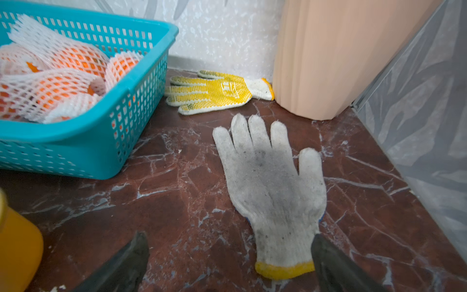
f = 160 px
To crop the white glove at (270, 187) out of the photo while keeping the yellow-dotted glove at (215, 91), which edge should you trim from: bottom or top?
Bottom.

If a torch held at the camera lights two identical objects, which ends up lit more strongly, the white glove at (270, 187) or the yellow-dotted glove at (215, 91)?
The white glove.

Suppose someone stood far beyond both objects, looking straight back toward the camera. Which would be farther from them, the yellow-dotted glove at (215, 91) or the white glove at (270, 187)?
The white glove.

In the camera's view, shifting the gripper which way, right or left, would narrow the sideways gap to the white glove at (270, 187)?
Right.

